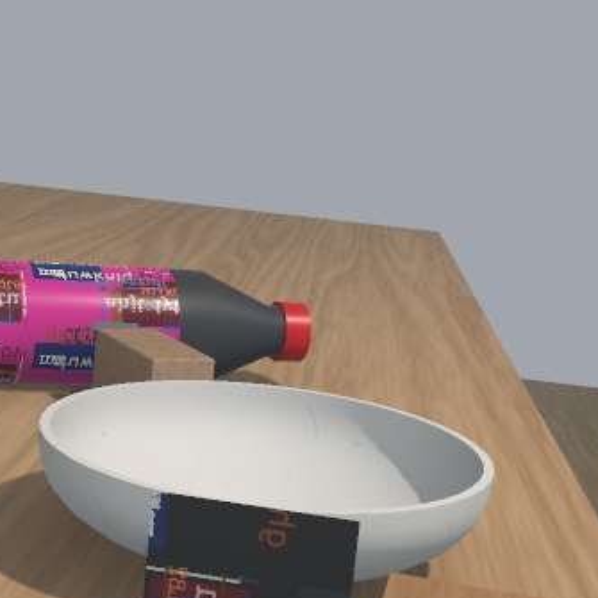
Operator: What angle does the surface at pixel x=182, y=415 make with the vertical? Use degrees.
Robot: 20°.
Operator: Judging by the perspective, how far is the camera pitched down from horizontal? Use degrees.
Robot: 9°.
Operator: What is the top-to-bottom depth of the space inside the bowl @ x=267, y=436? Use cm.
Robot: 3 centimetres.
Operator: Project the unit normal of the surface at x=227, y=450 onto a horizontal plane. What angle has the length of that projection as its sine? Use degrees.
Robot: 38°.
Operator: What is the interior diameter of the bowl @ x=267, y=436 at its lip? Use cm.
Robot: 14 centimetres.
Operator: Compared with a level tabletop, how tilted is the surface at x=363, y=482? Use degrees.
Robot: 34°.
